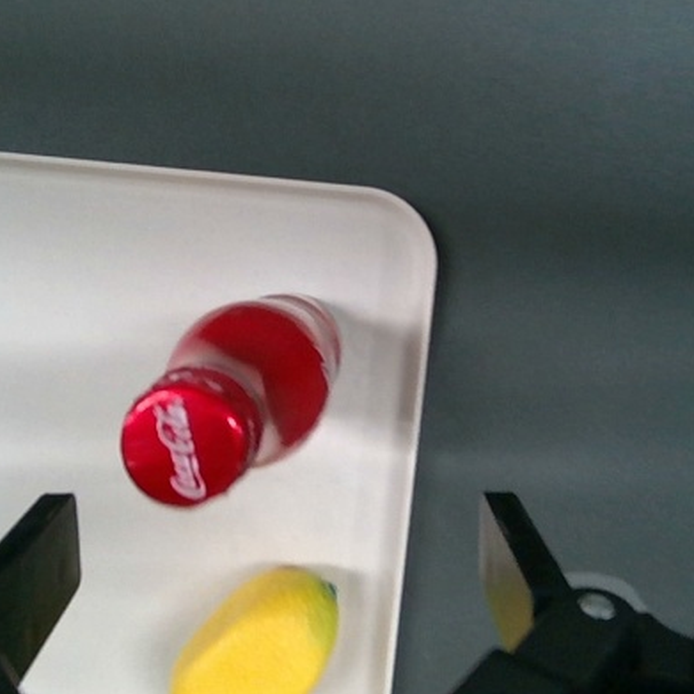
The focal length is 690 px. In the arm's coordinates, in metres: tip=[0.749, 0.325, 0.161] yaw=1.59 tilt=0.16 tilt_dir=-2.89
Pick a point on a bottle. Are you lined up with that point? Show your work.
Bottle: pixel (238, 396)
Spot straight below the gripper: (289, 457)
Error right in the picture ≈ -0.007 m
Error up in the picture ≈ 0.025 m
Picture right, in the arm's axes = (cos(yaw), sin(yaw)) = (cos(1.59), sin(1.59)) = (-0.019, 1.000)
Picture up, in the arm's axes = (-sin(yaw), cos(yaw)) = (-1.000, -0.019)
Move = error right × picture right + error up × picture up = -0.007 × (-0.019, 1.000) + 0.025 × (-1.000, -0.019) = (-0.025, -0.007) m
Target = tip + move = (0.749, 0.325) + (-0.025, -0.007) = (0.724, 0.318) m
Distance to move = √((-0.025)² + (-0.007)²) = 0.026 m
Lined up (within 0.02 m)? 0.026 ≥ 0.02, so no
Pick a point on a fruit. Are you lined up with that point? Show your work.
Fruit: pixel (260, 632)
Spot straight below the gripper: (289, 457)
Error right in the picture ≈ -0.020 m
Error up in the picture ≈ -0.092 m
Picture right, in the arm's axes = (cos(yaw), sin(yaw)) = (cos(1.59), sin(1.59)) = (-0.019, 1.000)
Picture up, in the arm's axes = (-sin(yaw), cos(yaw)) = (-1.000, -0.019)
Move = error right × picture right + error up × picture up = -0.020 × (-0.019, 1.000) + (-0.092) × (-1.000, -0.019) = (0.092, -0.018) m
Target = tip + move = (0.749, 0.325) + (0.092, -0.018) = (0.841, 0.307) m
Distance to move = √(0.092² + (-0.018)²) = 0.094 m
Lined up (within 0.02 m)? 0.094 ≥ 0.02, so no
